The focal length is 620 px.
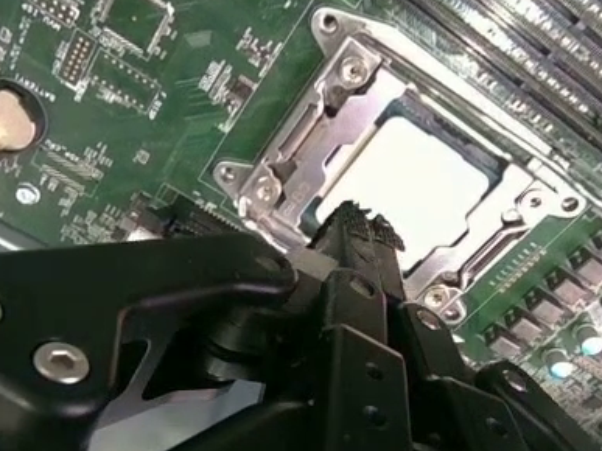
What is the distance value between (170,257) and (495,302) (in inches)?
5.91

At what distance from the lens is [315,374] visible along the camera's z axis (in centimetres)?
9.2

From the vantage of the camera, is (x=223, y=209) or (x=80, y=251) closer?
(x=80, y=251)

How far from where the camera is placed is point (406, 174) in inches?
7.35

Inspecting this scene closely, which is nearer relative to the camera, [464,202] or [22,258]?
[22,258]

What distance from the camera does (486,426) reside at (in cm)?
8.9

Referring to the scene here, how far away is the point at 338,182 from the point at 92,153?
80 millimetres

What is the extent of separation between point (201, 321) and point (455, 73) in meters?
0.111

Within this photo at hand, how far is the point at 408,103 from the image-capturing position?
17.9 centimetres

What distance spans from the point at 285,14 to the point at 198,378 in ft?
0.362

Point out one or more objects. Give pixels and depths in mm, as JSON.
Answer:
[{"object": "cpu cover", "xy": [339, 76], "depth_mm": 176}]

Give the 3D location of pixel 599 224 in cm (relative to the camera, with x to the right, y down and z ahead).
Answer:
(9.7, 0.0, 19.8)

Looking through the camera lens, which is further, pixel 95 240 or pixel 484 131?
pixel 95 240

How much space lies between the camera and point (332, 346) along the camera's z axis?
9.3cm

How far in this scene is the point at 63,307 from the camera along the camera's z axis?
78mm

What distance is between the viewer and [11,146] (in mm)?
196

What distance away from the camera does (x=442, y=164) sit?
0.184m

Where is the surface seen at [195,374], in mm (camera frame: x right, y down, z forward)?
(-18, 26, 105)
